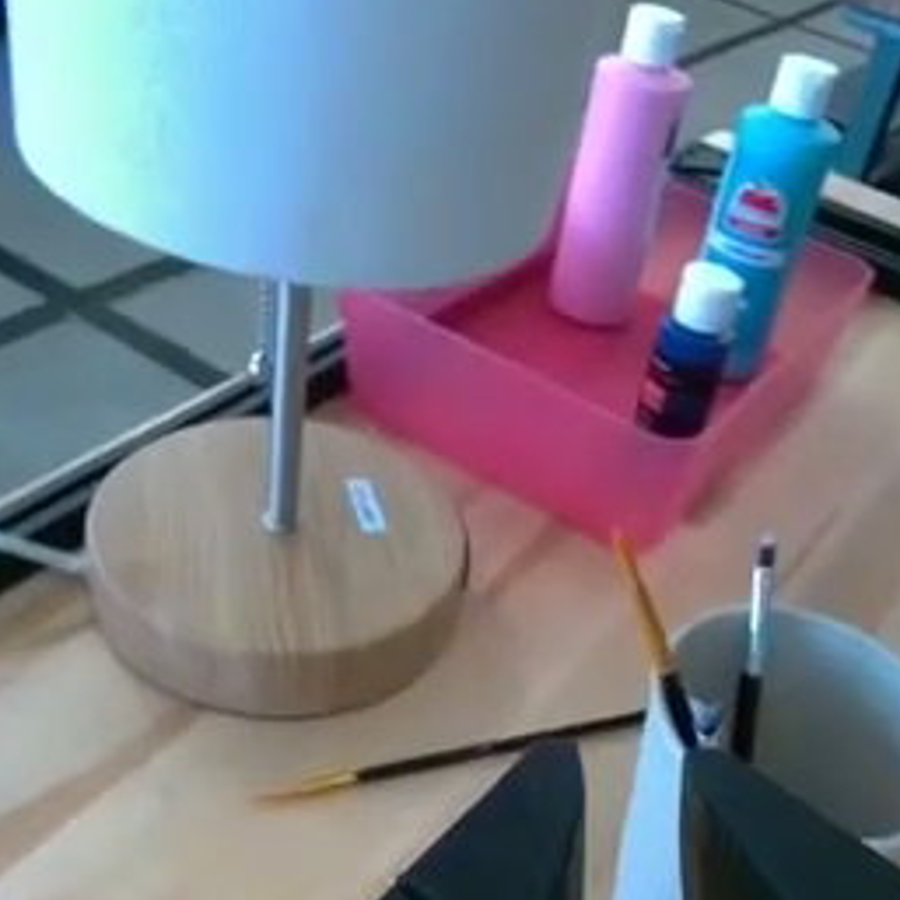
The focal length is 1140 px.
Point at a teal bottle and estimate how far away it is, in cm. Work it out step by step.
Pixel: (786, 138)
Edges: (720, 199), (806, 228)
Span in pixels = sqrt((806 - 720)**2 + (228 - 199)**2) = 91 px
Actual span ~ 4.7 cm
Distance from the camera = focal length * actual span / span in pixels = 1140 * 4.7 / 91 = 58.9 cm
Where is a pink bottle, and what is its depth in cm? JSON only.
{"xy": [639, 99], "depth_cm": 57.5}
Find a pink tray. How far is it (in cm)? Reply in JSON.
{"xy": [481, 379], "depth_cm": 49.6}
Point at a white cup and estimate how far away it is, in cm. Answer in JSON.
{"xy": [856, 747], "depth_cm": 32.8}
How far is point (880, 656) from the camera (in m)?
0.317
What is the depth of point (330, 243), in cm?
27.5
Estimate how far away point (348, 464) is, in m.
0.463
